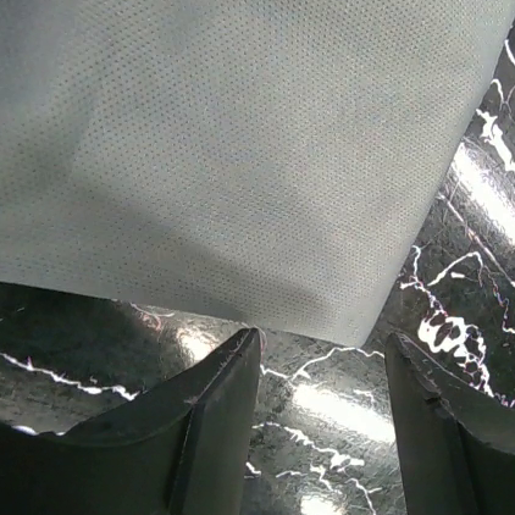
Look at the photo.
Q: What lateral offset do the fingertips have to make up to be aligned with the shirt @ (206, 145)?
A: Left 3cm.
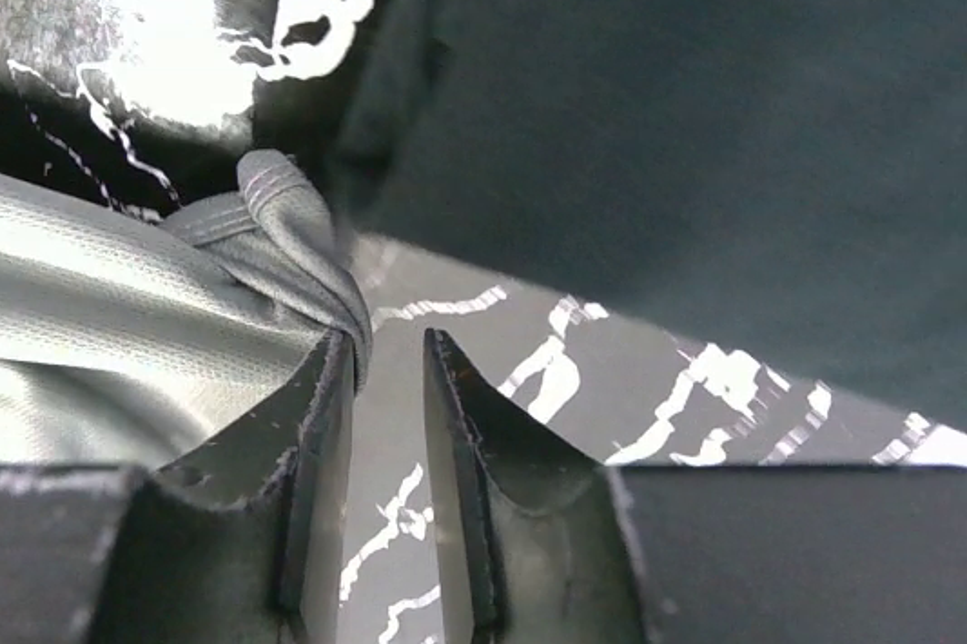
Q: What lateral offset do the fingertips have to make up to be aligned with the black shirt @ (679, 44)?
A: Right 5cm.
